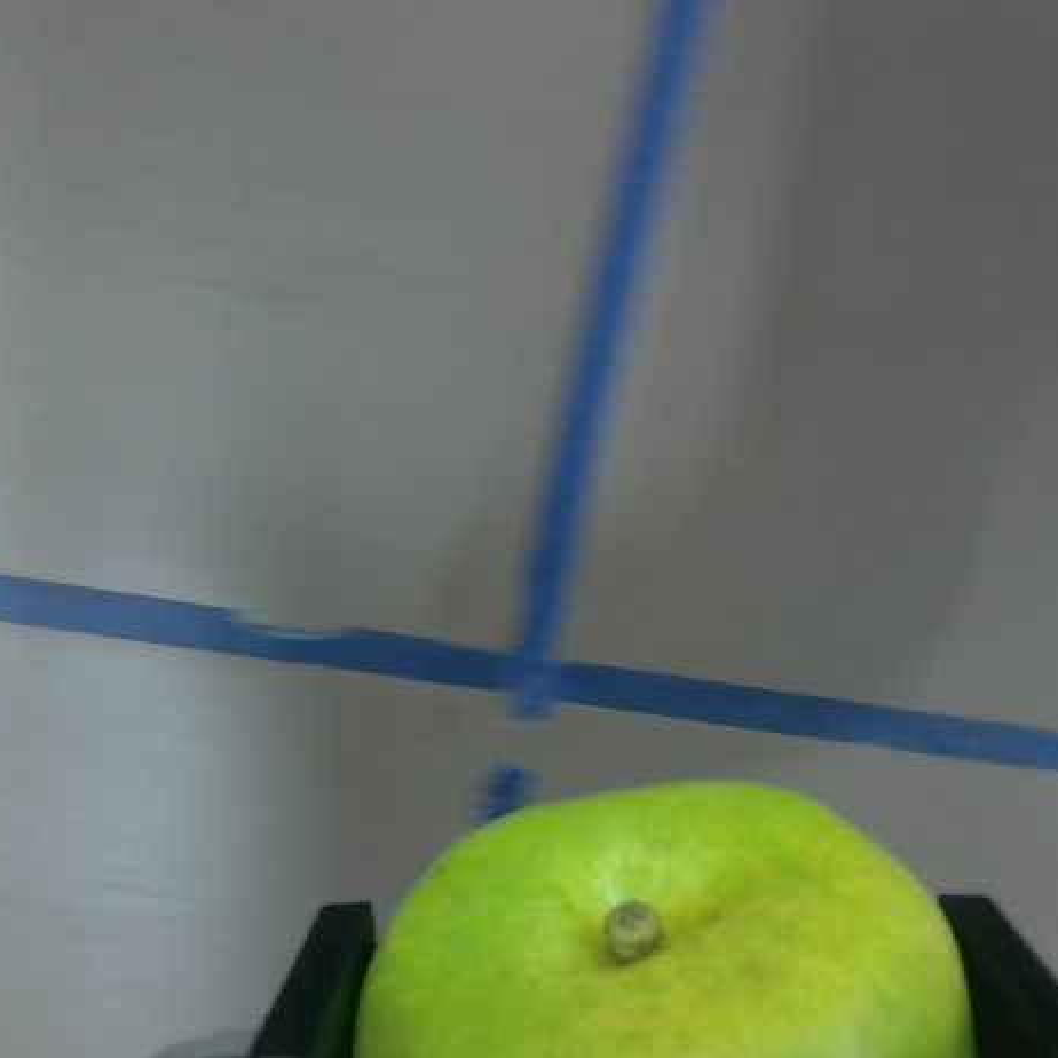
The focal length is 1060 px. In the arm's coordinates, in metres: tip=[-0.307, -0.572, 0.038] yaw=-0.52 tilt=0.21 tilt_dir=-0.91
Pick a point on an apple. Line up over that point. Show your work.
Apple: at (665, 972)
Going straight down, the gripper lands at: (580, 795)
Error right in the picture ≈ -0.008 m (measured parallel to the ground, though from here the point appears right of the landing spot)
Error up in the picture ≈ 0.015 m (measured parallel to the ground, though from here the point appears below the landing spot)
Picture right, in the arm's axes = (cos(yaw), sin(yaw)) = (cos(-0.52), sin(-0.52)) = (0.868, -0.497)
Picture up, in the arm's axes = (-sin(yaw), cos(yaw)) = (0.497, 0.868)
Move = error right × picture right + error up × picture up = -0.008 × (0.868, -0.497) + 0.015 × (0.497, 0.868) = (0.001, 0.017) m
Goal = tip + move = (-0.307, -0.572) + (0.001, 0.017) = (-0.306, -0.555) m
Distance to move = √(0.001² + 0.017²) = 0.017 m
Already lined up (within 0.02 m)? 0.017 < 0.02, so yes
